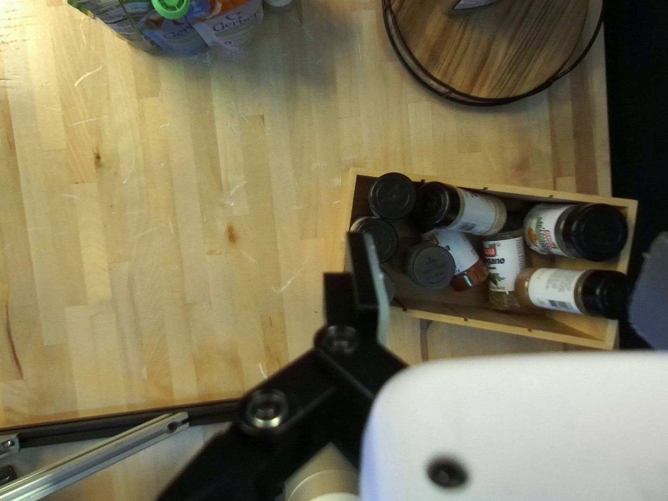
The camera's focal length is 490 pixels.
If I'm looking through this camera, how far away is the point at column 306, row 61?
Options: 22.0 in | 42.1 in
22.0 in
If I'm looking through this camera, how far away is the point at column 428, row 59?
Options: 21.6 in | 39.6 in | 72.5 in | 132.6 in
21.6 in
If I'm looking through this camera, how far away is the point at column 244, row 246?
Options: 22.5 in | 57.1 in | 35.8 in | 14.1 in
22.5 in
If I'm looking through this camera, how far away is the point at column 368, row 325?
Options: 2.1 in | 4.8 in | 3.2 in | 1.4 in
4.8 in
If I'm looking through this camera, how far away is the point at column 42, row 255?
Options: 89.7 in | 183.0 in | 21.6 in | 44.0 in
21.6 in
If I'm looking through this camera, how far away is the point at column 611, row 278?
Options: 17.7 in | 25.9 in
17.7 in
